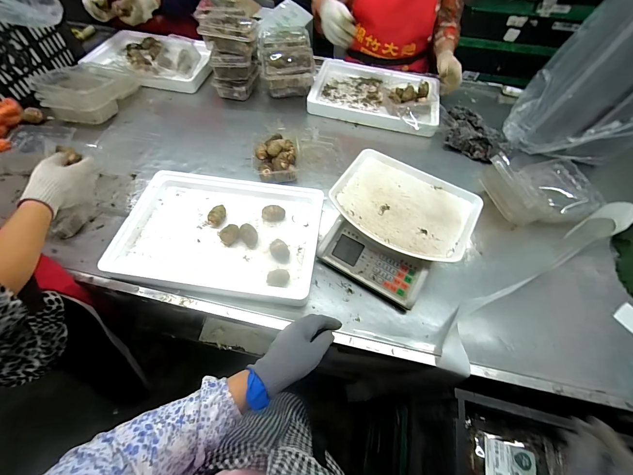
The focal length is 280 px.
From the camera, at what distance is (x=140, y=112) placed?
1011mm

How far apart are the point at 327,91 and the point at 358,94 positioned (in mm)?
122

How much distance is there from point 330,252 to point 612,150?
1.046 meters

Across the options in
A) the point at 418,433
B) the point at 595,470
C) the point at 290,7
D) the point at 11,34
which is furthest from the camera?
the point at 290,7

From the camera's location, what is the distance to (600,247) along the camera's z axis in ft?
2.363

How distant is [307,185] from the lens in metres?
0.823

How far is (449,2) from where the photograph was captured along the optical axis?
1031 mm

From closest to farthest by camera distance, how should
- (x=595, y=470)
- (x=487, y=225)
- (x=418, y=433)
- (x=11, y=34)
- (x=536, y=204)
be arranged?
1. (x=595, y=470)
2. (x=418, y=433)
3. (x=536, y=204)
4. (x=487, y=225)
5. (x=11, y=34)

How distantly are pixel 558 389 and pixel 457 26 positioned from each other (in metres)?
1.228

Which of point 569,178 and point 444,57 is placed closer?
point 569,178

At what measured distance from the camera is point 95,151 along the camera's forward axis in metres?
0.822

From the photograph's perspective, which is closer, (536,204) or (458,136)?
(536,204)

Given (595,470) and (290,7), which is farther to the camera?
(290,7)

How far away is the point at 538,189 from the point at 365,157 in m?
0.519

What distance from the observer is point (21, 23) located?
2.935 ft

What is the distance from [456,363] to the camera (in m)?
0.544

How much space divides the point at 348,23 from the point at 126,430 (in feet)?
3.616

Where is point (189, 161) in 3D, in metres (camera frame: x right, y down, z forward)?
(-0.393, -0.237, 0.864)

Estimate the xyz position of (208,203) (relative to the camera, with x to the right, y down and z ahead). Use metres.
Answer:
(-0.287, -0.091, 0.742)

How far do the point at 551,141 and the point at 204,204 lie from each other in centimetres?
107.3

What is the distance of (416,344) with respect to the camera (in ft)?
1.903

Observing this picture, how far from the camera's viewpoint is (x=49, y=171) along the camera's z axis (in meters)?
0.533

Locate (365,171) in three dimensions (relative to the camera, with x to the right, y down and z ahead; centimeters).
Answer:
(11.7, -15.8, 66.9)
